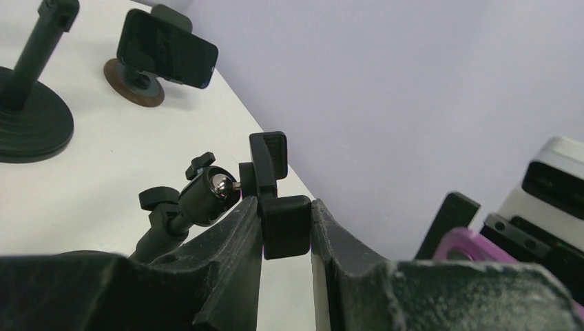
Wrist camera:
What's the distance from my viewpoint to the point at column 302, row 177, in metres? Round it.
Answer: ~0.77 m
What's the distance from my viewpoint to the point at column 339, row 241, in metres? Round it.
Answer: ~0.09 m
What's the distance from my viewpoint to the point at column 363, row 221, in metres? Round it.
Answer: ~0.75 m
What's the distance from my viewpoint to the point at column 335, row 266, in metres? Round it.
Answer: ~0.07 m
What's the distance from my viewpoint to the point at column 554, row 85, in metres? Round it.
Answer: ~0.57 m
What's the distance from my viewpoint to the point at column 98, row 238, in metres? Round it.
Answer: ~0.30 m
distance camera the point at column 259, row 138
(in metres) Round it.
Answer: ~0.18 m
